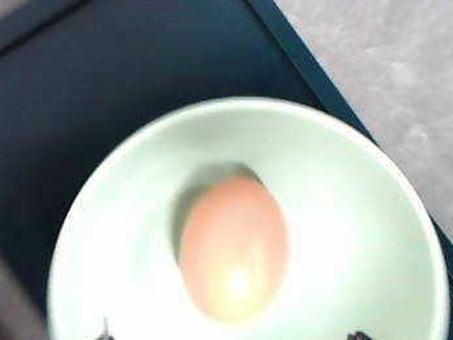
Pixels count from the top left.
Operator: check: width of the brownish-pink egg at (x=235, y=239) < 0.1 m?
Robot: yes
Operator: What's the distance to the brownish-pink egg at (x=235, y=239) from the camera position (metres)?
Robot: 0.243
